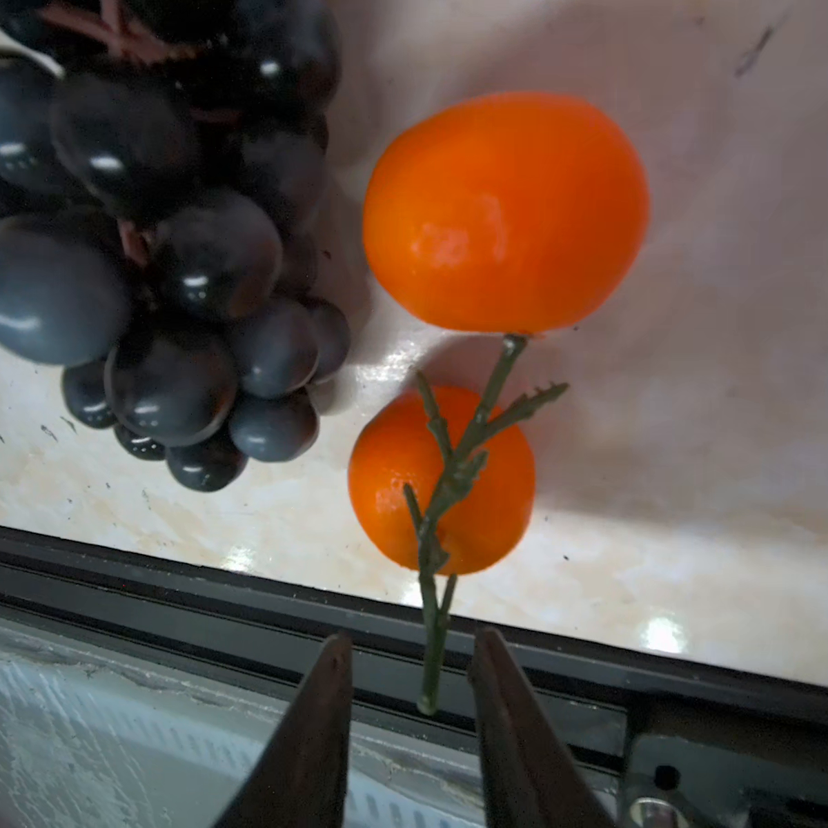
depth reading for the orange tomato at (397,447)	95 millimetres
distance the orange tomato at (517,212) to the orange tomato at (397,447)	50 millimetres
